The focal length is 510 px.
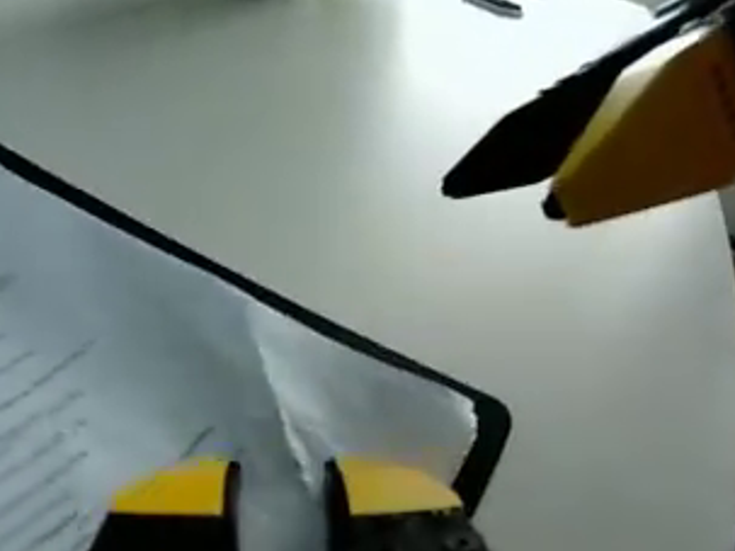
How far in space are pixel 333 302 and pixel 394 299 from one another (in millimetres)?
23

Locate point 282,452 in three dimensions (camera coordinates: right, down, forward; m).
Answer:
(-0.020, 0.046, 0.125)

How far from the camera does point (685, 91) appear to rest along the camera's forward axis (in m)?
0.073

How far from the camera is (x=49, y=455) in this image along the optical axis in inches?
4.34

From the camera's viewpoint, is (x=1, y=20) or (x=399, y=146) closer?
(x=399, y=146)

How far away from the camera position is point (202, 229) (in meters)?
0.209

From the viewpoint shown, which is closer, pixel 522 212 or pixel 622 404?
pixel 622 404

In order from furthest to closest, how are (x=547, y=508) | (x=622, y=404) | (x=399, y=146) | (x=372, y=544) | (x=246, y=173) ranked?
(x=399, y=146) → (x=246, y=173) → (x=622, y=404) → (x=547, y=508) → (x=372, y=544)

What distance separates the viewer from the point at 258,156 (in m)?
0.261

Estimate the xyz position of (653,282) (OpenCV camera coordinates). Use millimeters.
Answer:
(138, 6, 217)

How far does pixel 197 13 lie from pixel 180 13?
24 millimetres

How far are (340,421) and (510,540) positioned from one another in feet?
0.194

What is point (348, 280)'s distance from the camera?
0.196 meters

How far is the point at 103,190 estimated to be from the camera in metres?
0.222

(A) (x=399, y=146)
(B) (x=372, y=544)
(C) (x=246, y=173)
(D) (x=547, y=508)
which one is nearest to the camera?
(B) (x=372, y=544)

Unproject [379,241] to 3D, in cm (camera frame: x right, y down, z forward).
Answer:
(0.5, -1.4, 21.7)

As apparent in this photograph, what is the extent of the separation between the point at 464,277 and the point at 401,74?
247mm

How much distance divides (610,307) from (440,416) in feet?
0.341

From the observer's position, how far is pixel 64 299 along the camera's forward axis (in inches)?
6.11

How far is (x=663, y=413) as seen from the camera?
16.1 cm

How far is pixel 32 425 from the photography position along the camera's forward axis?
115mm

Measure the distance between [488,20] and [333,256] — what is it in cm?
55.6
